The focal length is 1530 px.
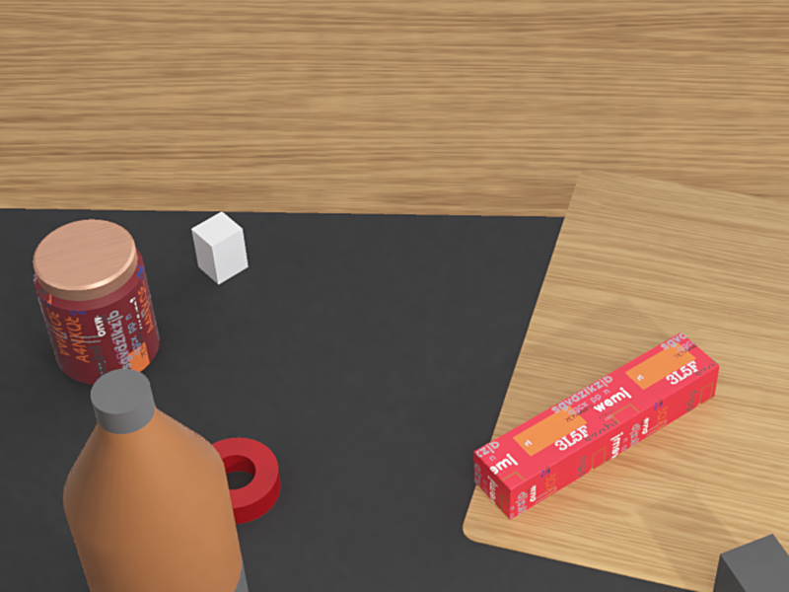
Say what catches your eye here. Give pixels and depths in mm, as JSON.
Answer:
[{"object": "bottle", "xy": [150, 499], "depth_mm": 788}, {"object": "box", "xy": [595, 424], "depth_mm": 1096}]

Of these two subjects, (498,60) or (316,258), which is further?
(498,60)

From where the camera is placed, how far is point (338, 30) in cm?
289.7

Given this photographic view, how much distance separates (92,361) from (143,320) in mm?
50

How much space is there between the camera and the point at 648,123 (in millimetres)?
2666

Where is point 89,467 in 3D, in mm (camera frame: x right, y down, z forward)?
(-158, 89, 793)

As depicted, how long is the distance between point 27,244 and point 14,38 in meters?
1.72

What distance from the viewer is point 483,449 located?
42.69 inches

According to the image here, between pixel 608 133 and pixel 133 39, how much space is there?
923mm

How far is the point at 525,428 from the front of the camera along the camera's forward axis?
1.10 m

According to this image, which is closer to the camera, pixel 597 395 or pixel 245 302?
pixel 597 395

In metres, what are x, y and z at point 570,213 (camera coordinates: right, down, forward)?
(0.150, -0.070, 1.307)

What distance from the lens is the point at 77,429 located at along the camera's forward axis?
1.16 metres

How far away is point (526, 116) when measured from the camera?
269.3 cm

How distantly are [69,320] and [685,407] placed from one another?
46.3cm

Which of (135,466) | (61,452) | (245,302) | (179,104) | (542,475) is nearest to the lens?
(135,466)

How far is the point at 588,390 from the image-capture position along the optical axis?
1119 mm

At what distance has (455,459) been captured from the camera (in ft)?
3.69
